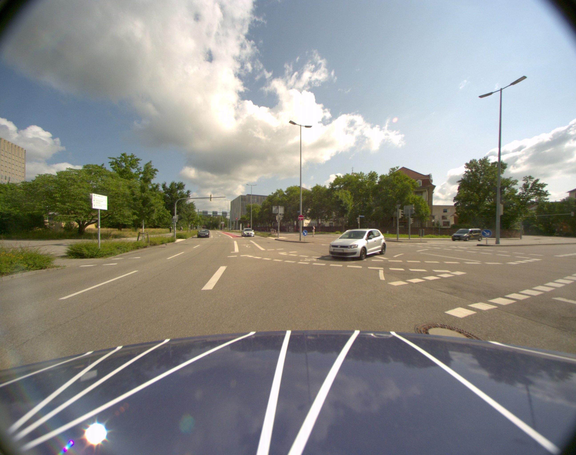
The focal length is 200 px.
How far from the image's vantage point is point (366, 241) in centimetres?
1000

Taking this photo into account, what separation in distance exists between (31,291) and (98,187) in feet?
70.0

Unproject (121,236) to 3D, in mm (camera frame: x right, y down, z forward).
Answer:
(-21060, 876, 25432)

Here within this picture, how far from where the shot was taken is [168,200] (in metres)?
72.3

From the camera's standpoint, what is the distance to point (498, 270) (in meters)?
7.48

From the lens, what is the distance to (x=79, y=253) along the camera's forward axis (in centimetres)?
1015

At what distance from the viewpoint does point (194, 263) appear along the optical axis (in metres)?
9.80

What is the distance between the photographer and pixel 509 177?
53276mm

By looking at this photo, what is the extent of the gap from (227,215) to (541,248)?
236 ft

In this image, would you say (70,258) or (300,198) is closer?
(70,258)

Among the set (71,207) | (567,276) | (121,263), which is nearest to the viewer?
(567,276)

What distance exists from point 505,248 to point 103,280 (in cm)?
2377

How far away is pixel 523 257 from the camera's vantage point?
1042cm

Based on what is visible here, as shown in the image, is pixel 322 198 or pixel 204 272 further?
pixel 322 198

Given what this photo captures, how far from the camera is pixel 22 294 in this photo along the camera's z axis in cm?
526

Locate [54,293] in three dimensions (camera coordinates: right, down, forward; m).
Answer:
(-6.21, 1.68, 5.35)

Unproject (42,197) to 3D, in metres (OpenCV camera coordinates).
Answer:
(-22.02, -2.88, 18.08)

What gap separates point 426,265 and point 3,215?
38781 millimetres

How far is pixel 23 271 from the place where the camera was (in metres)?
6.79

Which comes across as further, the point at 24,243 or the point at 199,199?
the point at 199,199

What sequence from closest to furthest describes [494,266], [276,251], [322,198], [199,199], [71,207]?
1. [494,266]
2. [276,251]
3. [71,207]
4. [199,199]
5. [322,198]

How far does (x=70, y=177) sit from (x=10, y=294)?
806 inches

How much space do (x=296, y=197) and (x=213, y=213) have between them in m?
31.5
